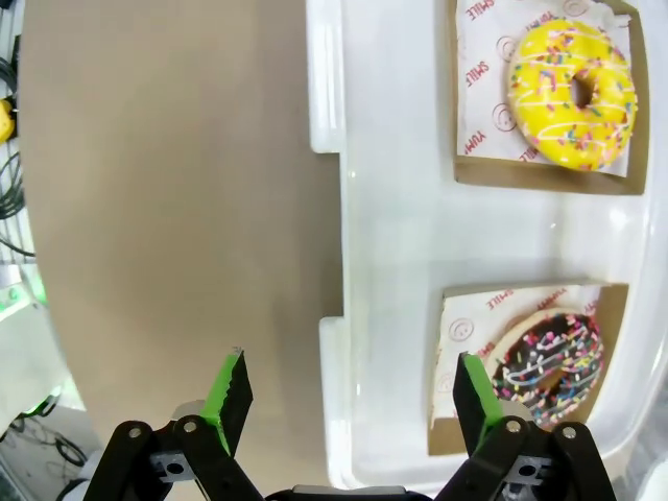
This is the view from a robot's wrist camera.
From the look of it, point x=117, y=132 is 0.219 m from the camera.
The segment joining point x=365, y=38 and point x=515, y=219 has a length of 0.148 m.
Looking at point x=341, y=312 and point x=354, y=55, the camera sits closer to point x=354, y=55.
Of point x=365, y=38 and point x=515, y=219, the one nearer the lens is point x=365, y=38.
The image puts point x=359, y=277 at a depth of 0.239 m.
From the look of it, point x=120, y=44 is 0.199 m from the camera.
